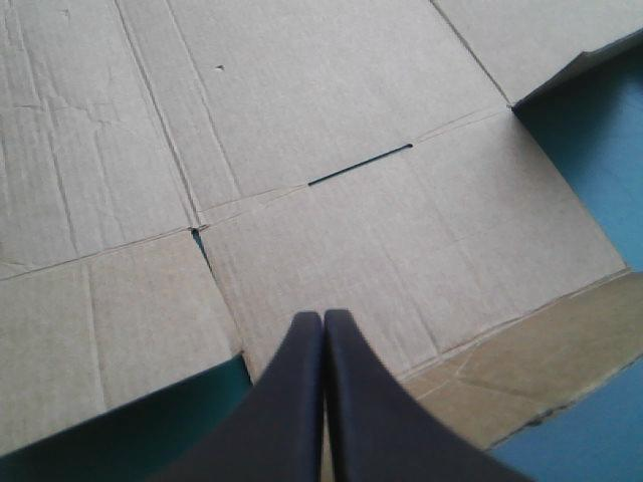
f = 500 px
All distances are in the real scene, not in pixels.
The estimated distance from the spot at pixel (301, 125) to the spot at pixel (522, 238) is 125 mm.
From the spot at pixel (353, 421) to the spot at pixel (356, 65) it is 241 mm.
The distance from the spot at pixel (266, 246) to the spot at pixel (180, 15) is 160 mm.
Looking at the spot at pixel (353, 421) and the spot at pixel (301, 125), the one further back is the spot at pixel (301, 125).
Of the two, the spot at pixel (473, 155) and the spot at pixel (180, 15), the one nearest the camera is the spot at pixel (473, 155).
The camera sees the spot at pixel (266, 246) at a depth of 236 mm.
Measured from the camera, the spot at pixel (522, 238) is 236 mm away.
